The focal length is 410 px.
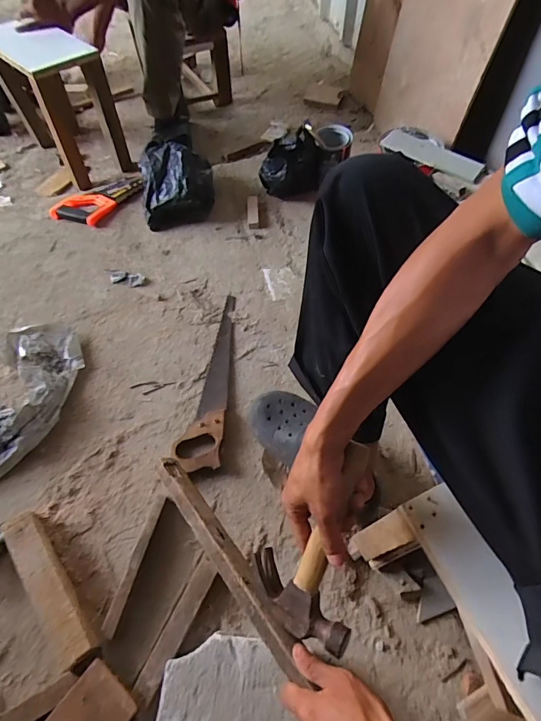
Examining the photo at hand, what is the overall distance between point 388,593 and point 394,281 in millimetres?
514

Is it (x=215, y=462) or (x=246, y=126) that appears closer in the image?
(x=215, y=462)

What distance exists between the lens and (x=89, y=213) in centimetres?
105.3

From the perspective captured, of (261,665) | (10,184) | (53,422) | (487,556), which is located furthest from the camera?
(10,184)

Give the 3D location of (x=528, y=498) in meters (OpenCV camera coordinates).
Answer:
(0.232, 0.125, 0.373)

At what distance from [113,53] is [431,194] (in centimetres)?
158.4

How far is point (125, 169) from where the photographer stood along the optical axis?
1204mm

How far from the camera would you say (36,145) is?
4.187ft

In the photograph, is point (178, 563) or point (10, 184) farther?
point (10, 184)

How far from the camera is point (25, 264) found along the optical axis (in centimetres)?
98.0

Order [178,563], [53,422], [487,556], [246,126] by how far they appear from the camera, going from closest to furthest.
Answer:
[487,556]
[178,563]
[53,422]
[246,126]

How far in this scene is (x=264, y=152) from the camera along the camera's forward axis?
47.86 inches

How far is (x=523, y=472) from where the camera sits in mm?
381

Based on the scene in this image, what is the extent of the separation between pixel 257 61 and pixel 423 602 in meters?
1.75

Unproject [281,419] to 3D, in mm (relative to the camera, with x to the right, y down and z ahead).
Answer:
(20, 104, 726)

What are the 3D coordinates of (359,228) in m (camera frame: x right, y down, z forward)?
(0.091, -0.135, 0.422)

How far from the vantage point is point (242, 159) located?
1231mm

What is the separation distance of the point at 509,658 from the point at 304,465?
0.919 feet

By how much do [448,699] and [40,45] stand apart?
154.1 centimetres

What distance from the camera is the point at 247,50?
1.50 metres

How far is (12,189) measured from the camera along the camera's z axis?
1177mm

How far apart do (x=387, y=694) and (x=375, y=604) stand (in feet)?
0.36
